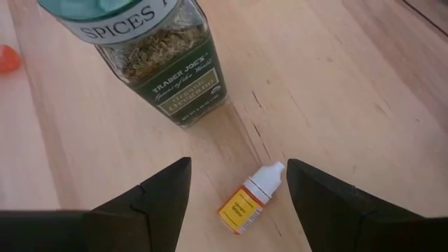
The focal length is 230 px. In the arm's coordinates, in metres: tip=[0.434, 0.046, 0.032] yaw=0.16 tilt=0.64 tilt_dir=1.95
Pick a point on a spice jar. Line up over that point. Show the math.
Spice jar: at (151, 48)
Spot straight below the gripper: (248, 171)
Offset right in the picture: about -0.029 m
Offset up in the picture: about 0.038 m
Picture right, in the arm's axes = (cos(yaw), sin(yaw)) = (cos(0.16), sin(0.16)) = (0.987, 0.159)
Picture up, in the arm's axes = (-sin(yaw), cos(yaw)) = (-0.159, 0.987)
Move = offset right * picture right + offset up * picture up = -0.029 * (0.987, 0.159) + 0.038 * (-0.159, 0.987) = (-0.035, 0.033) m
Target = tip + move = (0.434, 0.046) + (-0.035, 0.033) = (0.399, 0.079) m
Distance to move = sqrt((-0.035)^2 + 0.033^2) = 0.048 m
Lined up already (within 0.02 m)? 0.048 >= 0.02, so no
